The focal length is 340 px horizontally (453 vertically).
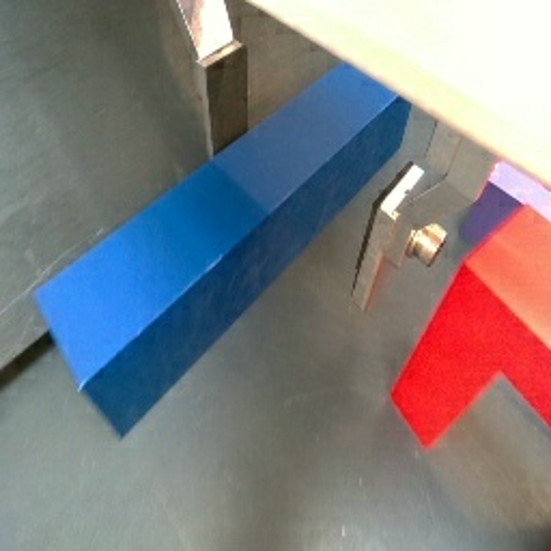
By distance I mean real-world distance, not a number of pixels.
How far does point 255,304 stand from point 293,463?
57mm

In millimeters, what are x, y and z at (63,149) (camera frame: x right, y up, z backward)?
(-87, 41, -141)

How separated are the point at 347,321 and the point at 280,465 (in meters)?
0.057

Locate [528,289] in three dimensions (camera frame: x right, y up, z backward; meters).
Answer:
(0.064, -0.002, -0.082)

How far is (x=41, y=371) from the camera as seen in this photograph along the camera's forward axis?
0.142 m

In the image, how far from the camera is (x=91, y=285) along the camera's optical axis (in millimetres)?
119

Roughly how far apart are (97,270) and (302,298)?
88 mm

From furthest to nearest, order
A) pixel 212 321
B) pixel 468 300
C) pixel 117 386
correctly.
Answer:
1. pixel 212 321
2. pixel 117 386
3. pixel 468 300

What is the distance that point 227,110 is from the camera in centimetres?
16.9

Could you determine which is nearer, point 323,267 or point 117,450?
point 117,450

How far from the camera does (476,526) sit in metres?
0.117

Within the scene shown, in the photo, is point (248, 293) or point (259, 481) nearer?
point (259, 481)

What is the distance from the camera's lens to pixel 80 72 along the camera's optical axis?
144mm

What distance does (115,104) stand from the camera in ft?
0.497

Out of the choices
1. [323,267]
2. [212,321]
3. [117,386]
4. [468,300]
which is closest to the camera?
[468,300]

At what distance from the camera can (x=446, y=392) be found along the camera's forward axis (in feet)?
0.359

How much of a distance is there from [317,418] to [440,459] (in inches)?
1.87

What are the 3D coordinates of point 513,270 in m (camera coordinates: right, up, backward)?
(0.062, 0.001, -0.085)

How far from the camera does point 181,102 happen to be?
0.168 meters

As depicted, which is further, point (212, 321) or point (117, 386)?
point (212, 321)

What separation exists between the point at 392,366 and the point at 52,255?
0.487 feet

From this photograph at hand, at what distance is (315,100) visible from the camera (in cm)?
17.4
